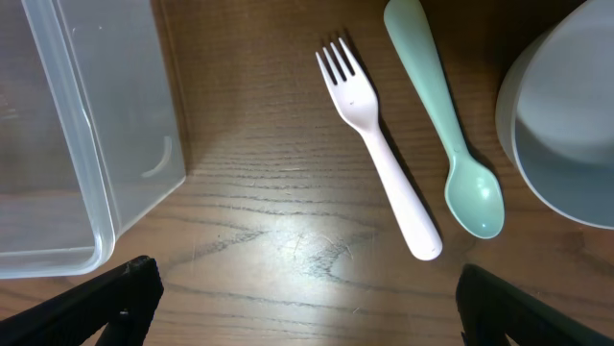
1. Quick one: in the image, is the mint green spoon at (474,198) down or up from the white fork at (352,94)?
down
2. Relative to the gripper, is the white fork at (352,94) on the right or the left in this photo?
right
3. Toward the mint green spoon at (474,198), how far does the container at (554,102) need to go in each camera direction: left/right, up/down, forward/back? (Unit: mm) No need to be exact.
40 millimetres to the left, 59 millimetres down, 16 millimetres forward
